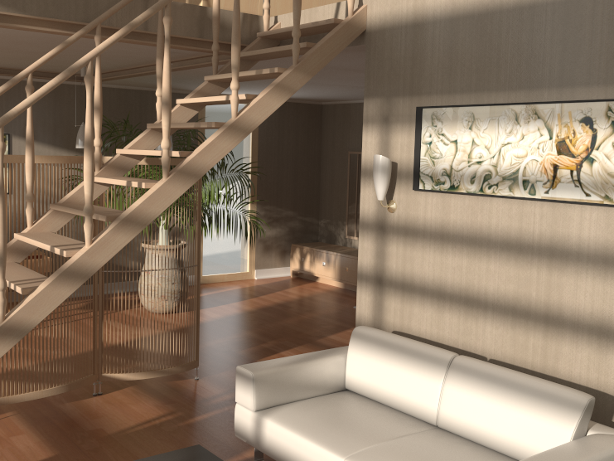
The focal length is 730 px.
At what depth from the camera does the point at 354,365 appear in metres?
4.09

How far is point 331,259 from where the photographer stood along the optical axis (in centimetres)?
934

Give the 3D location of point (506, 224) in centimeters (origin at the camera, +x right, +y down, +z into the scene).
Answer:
(104, -3, 384)

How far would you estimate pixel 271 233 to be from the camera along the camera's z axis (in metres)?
9.92

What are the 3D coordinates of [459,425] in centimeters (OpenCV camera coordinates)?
(72, 92, 349)

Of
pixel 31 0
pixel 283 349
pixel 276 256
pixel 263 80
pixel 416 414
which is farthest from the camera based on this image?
pixel 276 256

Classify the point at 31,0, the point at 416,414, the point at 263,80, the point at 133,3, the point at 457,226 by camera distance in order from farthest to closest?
the point at 263,80 > the point at 133,3 > the point at 31,0 > the point at 457,226 > the point at 416,414

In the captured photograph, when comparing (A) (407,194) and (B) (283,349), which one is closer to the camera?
(A) (407,194)

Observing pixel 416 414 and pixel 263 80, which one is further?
pixel 263 80

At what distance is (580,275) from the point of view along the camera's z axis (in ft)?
11.5

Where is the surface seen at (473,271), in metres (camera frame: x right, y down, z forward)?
(0.91, 0.22, 4.03)

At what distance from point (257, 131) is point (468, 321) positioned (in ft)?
19.8

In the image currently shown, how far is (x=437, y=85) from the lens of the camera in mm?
4167

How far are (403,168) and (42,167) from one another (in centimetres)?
223

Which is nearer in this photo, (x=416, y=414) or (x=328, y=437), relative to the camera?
(x=328, y=437)

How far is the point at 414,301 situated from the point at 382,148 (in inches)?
37.7

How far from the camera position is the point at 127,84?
26.7ft

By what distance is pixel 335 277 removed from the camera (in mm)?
9286

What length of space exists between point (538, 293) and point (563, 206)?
0.46 metres

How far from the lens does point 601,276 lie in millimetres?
3428

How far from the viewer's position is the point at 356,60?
18.0 ft

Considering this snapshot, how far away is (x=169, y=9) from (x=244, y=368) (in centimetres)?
191

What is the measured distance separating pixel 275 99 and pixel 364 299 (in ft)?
4.65
